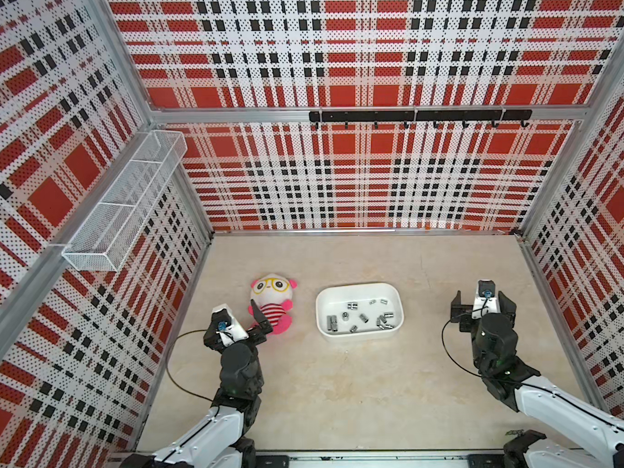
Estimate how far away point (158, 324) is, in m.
0.981
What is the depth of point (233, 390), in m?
0.650
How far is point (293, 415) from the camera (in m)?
0.835
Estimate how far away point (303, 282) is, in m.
1.091
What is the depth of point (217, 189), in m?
1.143
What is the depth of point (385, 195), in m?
1.178
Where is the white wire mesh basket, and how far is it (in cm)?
(104, 242), 69.5 cm
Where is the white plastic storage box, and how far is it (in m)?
(343, 309), 1.028 m
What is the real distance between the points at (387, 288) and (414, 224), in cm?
38.0
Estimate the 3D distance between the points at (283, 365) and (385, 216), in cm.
65.4
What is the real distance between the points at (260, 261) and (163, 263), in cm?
29.0
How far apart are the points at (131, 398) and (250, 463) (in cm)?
40.2
